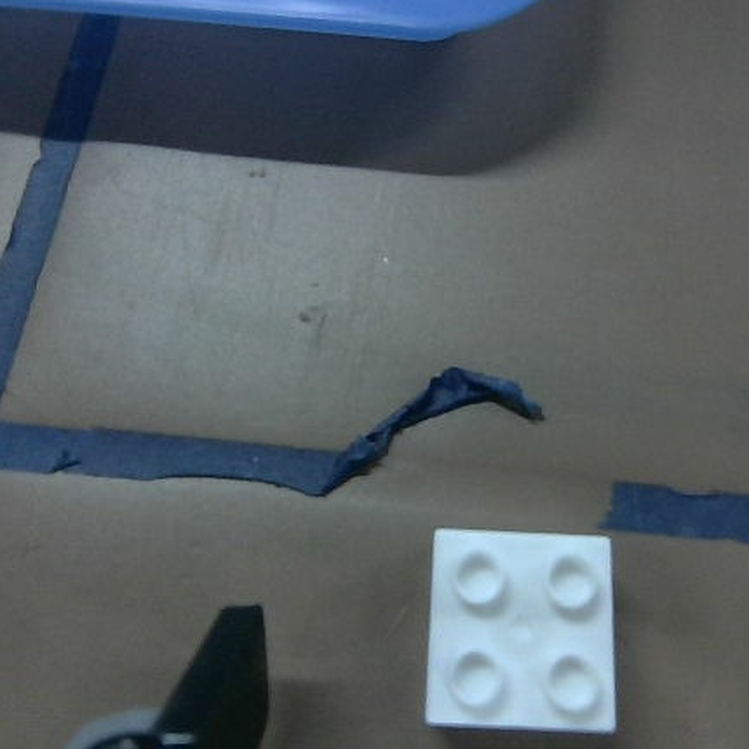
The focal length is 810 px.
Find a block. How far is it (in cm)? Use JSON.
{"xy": [521, 627], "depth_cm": 14.0}
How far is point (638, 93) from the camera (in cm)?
20.5
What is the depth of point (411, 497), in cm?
16.7
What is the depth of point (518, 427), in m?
0.173
